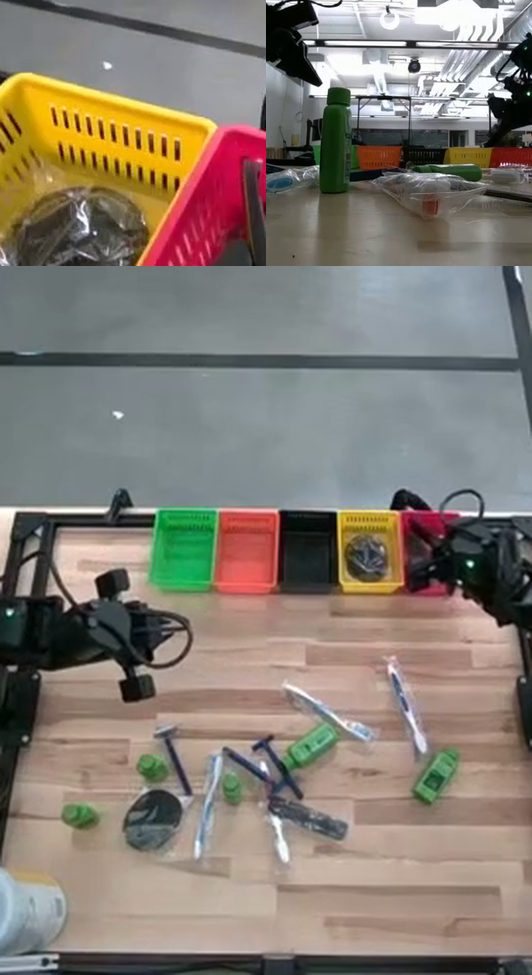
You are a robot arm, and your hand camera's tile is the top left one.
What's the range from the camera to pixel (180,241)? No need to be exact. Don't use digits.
Seven inches.
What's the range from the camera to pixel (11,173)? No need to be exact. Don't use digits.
Ten inches.
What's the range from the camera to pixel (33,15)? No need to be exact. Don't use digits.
Eighty-five inches.
